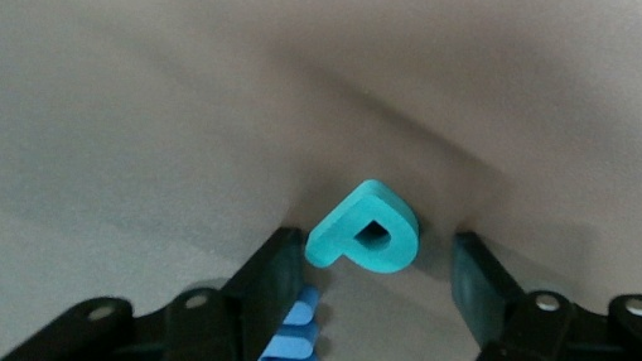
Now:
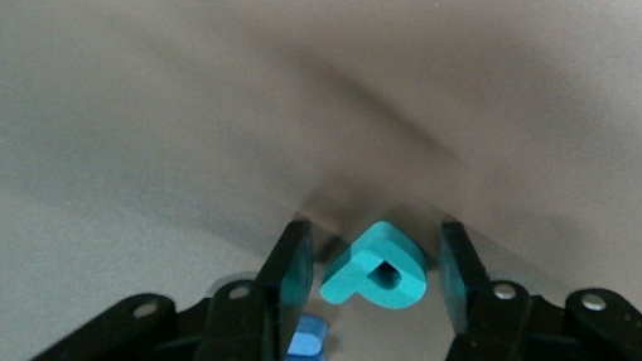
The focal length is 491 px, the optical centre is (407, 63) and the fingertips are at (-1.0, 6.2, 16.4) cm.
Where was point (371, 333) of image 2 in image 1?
[362, 300]
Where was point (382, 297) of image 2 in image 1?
[371, 260]
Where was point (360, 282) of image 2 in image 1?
[347, 243]
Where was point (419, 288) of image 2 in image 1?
[411, 250]
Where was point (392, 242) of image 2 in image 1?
[382, 200]
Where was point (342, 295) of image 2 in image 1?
[328, 258]
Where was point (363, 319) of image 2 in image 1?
[353, 285]
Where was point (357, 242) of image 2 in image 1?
[345, 201]
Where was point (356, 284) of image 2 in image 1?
[343, 246]
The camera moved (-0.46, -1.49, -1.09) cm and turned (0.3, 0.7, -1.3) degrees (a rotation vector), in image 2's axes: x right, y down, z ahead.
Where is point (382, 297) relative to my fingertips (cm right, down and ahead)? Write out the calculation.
Same point in image 1: (371, 260)
Lens distortion: small
With the camera's turn undone = (371, 260) rotated by (-0.3, -0.7, 1.3) degrees = (360, 262)
Shift in y = 262 − 297 = -35 px
Pixels from centre = 262 − 63 = 199 px
Depth = (focal length × move down − pixels from centre × move ahead) / shift = (491 × (-1.49) − 199 × (-1.09)) / (-35) = (-731.59 − (-216.91)) / (-35) = -514.68 / (-35) = 14.7 cm
Right of the camera = (x − centre x) × depth / focal length = (382 − 407) × 14.7 / 491 = -0.7 cm
Down from the camera = (y − centre y) × depth / focal length = (297 − 63) × 14.7 / 491 = 7.0 cm
From the fingertips = (right, down, depth) − fingertips = (-0.7, 7.0, 14.7) − (-1.0, 6.2, 16.4) = (0.3, 0.8, -1.7) cm
Between the fingers? yes
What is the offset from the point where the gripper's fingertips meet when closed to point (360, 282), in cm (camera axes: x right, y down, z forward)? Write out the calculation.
Same point in image 1: (347, 243)
Lens distortion: small
With the camera's turn undone = (347, 243) rotated by (-0.3, -0.7, 1.3) degrees = (337, 245)
Shift in y = 245 − 282 = -37 px
Pixels from centre = 245 − 63 = 182 px
Depth = (focal length × move down − pixels from centre × move ahead) / shift = (491 × (-1.49) − 182 × (-1.09)) / (-37) = (-731.59 − (-198.38)) / (-37) = -533.21 / (-37) = 14.4 cm
Right of the camera = (x − centre x) × depth / focal length = (360 − 407) × 14.4 / 491 = -1.4 cm
Down from the camera = (y − centre y) × depth / focal length = (282 − 63) × 14.4 / 491 = 6.4 cm
From the fingertips = (right, down, depth) − fingertips = (-1.4, 6.4, 14.4) − (-1.0, 6.2, 16.4) = (-0.4, 0.2, -2.0) cm
Between the fingers? yes
